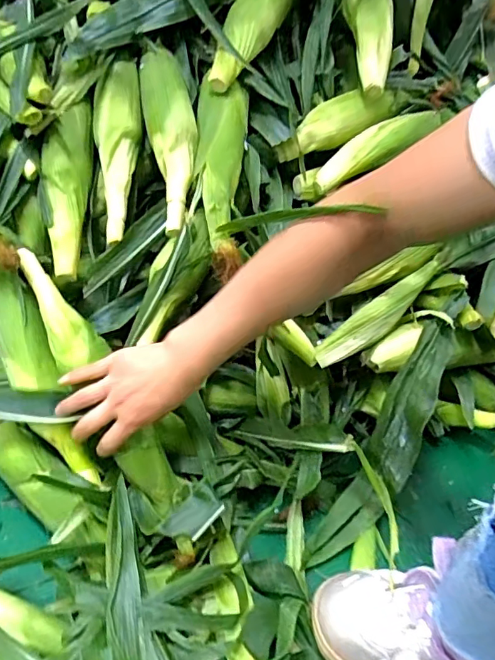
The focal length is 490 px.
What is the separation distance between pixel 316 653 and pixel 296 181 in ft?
1.711

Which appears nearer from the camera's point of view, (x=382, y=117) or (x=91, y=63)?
(x=91, y=63)

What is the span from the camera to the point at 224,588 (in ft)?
1.583

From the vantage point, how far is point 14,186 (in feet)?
1.782

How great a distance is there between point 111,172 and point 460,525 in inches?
22.57

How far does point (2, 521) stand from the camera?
1.746ft

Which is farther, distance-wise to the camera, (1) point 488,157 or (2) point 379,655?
(2) point 379,655

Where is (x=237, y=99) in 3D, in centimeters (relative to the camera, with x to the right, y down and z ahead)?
(-1.5, -27.2, 58.8)

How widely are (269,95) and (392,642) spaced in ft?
1.907

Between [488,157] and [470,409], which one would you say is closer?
[488,157]

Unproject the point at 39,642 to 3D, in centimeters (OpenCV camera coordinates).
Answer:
(-19.0, 28.5, 42.1)

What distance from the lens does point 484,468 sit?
658mm

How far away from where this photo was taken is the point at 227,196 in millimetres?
519

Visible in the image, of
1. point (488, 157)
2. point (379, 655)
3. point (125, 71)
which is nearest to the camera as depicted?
point (488, 157)

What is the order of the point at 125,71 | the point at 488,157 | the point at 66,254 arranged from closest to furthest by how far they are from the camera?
1. the point at 488,157
2. the point at 66,254
3. the point at 125,71

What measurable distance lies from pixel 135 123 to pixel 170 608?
1.710 ft

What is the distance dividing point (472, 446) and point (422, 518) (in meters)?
0.133

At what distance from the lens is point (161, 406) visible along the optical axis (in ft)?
1.548

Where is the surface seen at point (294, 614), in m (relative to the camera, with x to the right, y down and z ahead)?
(0.041, 0.257, 0.441)

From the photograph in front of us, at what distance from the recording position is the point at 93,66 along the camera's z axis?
22.70 inches

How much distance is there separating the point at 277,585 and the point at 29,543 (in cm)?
27.3

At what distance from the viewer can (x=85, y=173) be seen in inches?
21.74

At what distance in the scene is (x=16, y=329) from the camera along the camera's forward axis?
51.8 centimetres
